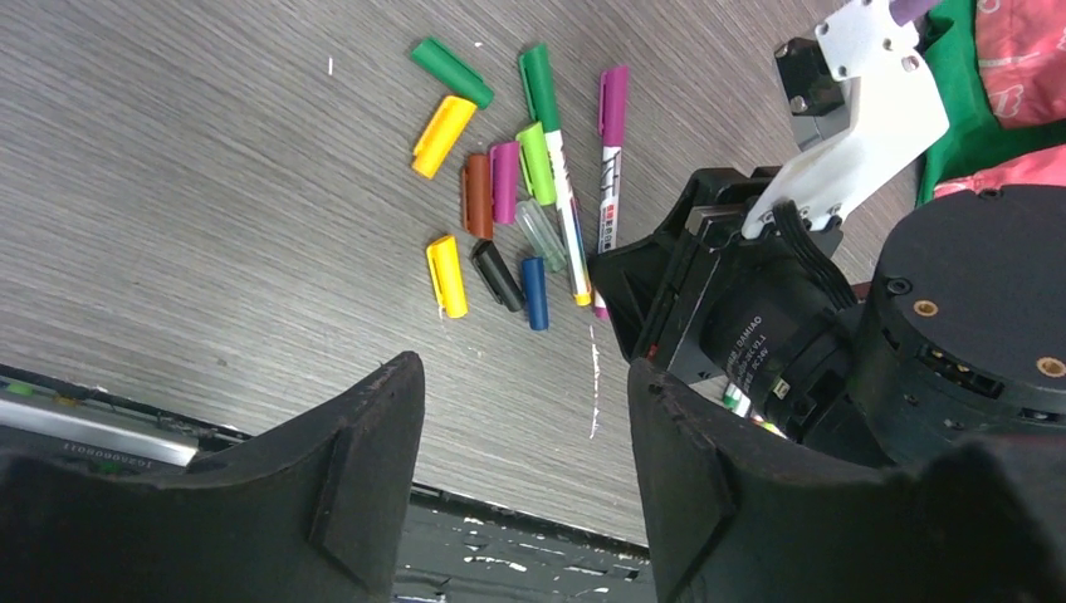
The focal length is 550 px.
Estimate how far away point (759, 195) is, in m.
0.212
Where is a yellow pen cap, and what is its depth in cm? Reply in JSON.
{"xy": [453, 113], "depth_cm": 25.1}
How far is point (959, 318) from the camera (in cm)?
10.8
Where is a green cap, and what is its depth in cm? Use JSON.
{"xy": [431, 53], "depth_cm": 24.0}
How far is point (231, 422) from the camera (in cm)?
25.3
